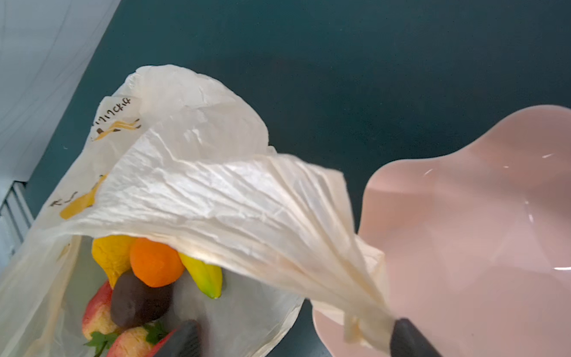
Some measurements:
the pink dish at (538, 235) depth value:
8 in
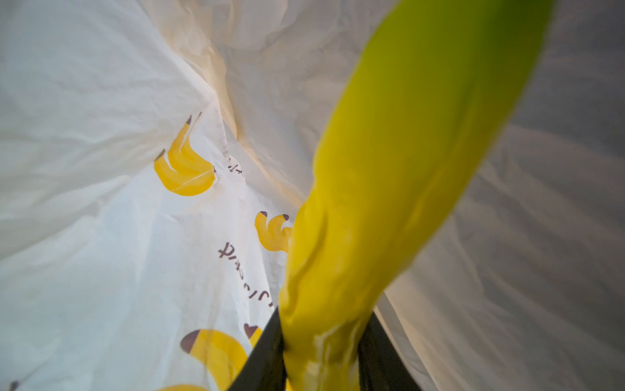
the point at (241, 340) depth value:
7 in
